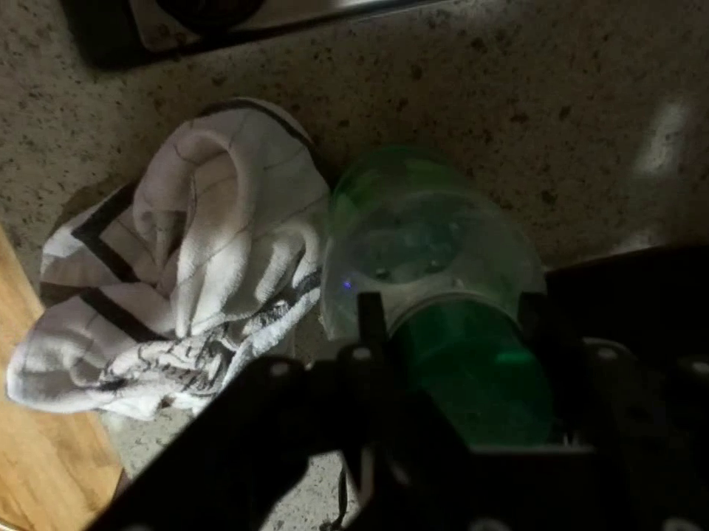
camera-to-spot at (659, 184) minus camera-to-spot at (0, 105)?
A. 4.6 centimetres B. 8.7 centimetres

B

Estimate the distance from the camera to the spot at (336, 121).
A. 60.0 centimetres B. 35.2 centimetres

B

How far into the scene is the spot at (120, 182), counting from the camera?
A. 22.9 centimetres B. 34.9 centimetres C. 53.3 centimetres

B

